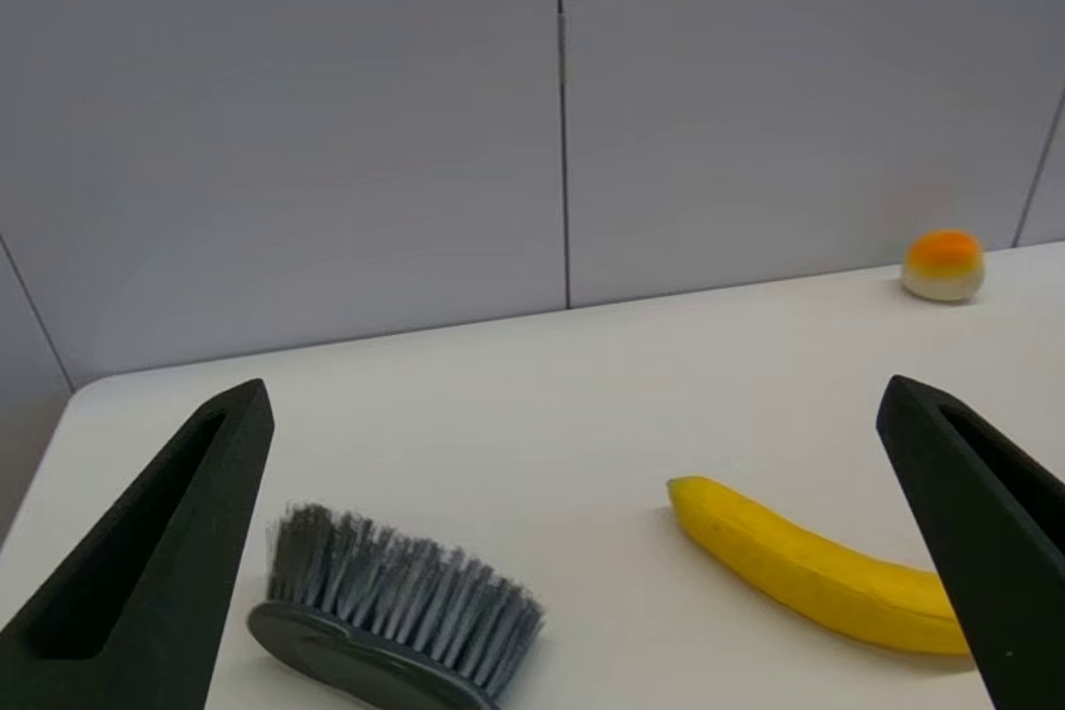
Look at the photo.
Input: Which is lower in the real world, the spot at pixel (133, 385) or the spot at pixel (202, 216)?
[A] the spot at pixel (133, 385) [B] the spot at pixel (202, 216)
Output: A
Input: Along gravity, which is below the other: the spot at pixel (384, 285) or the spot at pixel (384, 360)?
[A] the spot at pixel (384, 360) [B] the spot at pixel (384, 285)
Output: A
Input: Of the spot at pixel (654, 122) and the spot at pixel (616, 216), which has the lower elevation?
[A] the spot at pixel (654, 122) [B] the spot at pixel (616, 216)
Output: B
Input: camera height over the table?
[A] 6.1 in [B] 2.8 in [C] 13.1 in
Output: C
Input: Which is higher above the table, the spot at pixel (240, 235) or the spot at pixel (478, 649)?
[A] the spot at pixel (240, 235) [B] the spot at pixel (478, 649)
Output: A
